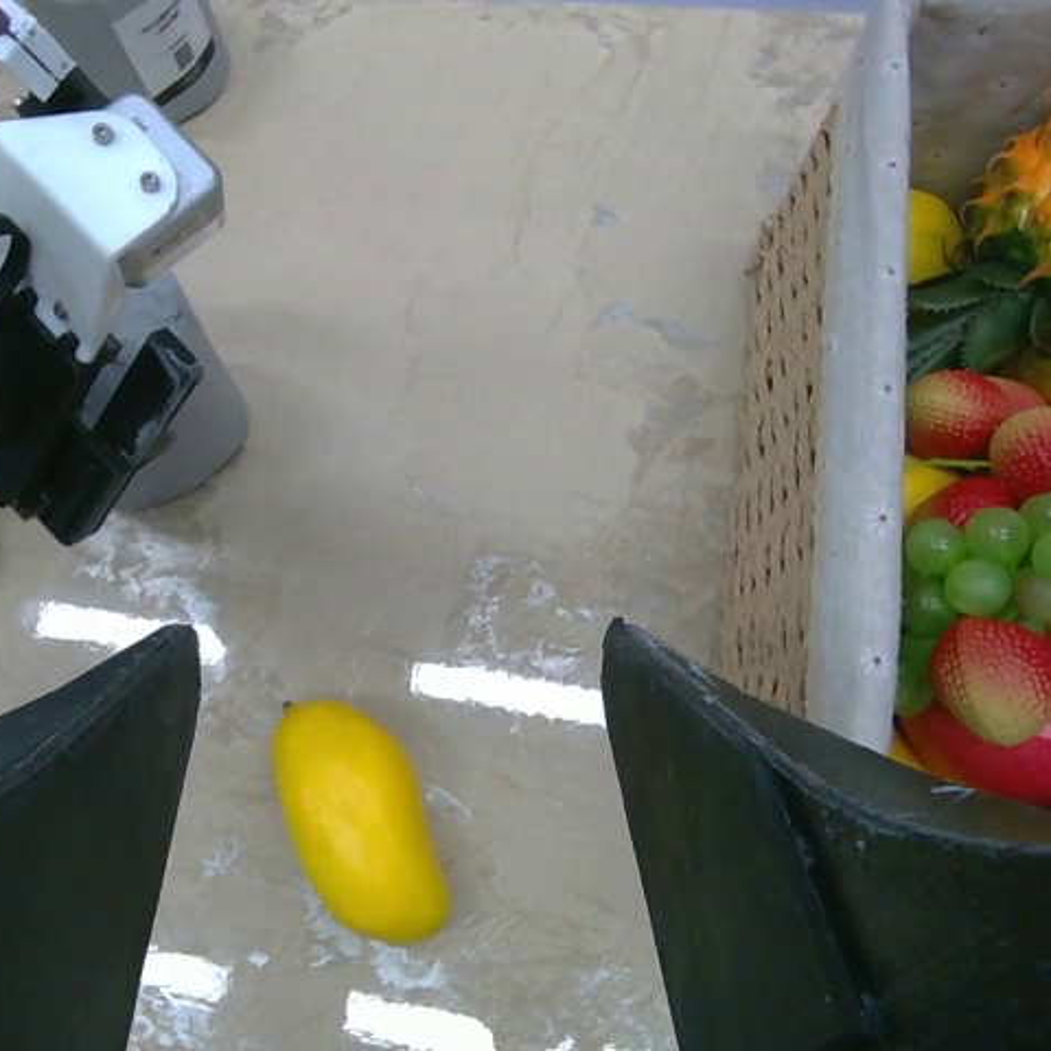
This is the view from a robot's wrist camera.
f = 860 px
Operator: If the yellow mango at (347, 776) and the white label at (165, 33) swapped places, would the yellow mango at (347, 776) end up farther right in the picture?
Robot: No.
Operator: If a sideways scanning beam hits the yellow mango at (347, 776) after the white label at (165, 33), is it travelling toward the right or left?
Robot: Right.
